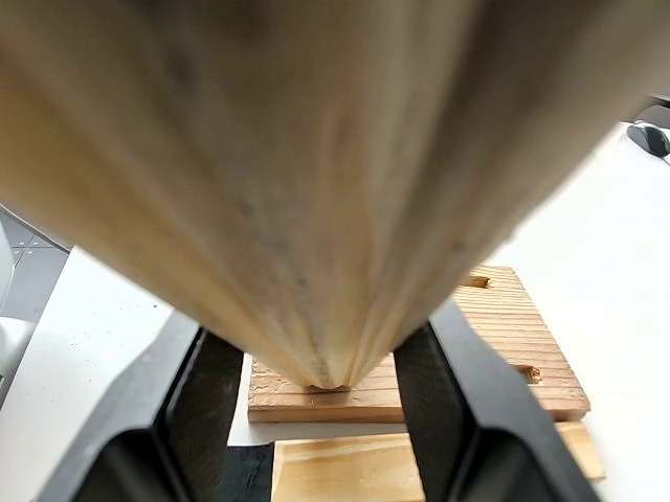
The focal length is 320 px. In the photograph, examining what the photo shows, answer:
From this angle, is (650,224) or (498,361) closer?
(498,361)

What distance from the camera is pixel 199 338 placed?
68 mm

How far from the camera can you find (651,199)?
1.396 ft

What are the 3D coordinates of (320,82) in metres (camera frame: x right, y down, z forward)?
(-0.001, -0.021, 0.035)

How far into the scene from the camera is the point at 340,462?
6.43 inches

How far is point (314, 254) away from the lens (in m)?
0.05

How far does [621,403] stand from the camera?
0.23 meters

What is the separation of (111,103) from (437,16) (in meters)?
0.04

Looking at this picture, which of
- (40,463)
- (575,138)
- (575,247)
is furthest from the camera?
(575,247)

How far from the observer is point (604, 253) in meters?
0.34

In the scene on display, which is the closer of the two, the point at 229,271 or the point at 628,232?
the point at 229,271

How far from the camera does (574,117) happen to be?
0.04 meters

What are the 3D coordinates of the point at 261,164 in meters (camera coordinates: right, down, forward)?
(-0.009, -0.013, 0.041)

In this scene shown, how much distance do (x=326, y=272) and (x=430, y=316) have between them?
0.03 meters

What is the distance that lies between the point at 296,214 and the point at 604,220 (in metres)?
0.47

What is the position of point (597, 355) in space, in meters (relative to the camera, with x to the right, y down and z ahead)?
(0.216, 0.069, 0.255)

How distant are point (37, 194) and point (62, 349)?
223 millimetres

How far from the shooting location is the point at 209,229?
0.05m

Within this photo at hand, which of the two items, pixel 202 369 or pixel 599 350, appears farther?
pixel 599 350

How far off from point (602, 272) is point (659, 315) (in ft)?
0.19

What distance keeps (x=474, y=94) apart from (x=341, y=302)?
39 mm

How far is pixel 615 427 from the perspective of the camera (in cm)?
21.7

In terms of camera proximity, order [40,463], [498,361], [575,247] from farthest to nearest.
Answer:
[575,247], [40,463], [498,361]
